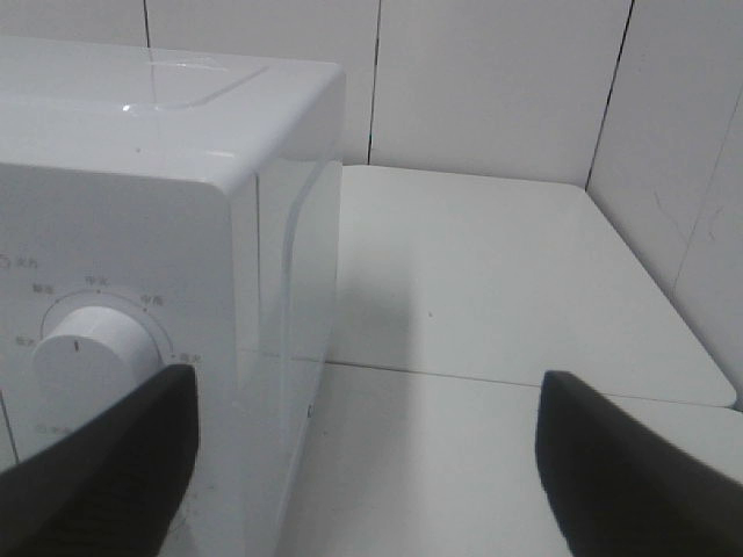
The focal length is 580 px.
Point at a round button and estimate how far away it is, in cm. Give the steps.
Location: (99, 353)
Endpoints: (42, 393), (139, 324)
Apparent span = √((139 − 42)² + (393 − 324)²) = 119 px
Actual span ≈ 3.9 cm
Depth = focal length × actual span / apparent span = 580 × 3.9 / 119 = 19.0 cm
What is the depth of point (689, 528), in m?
0.072
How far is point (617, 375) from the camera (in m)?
0.519
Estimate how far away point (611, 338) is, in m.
0.573
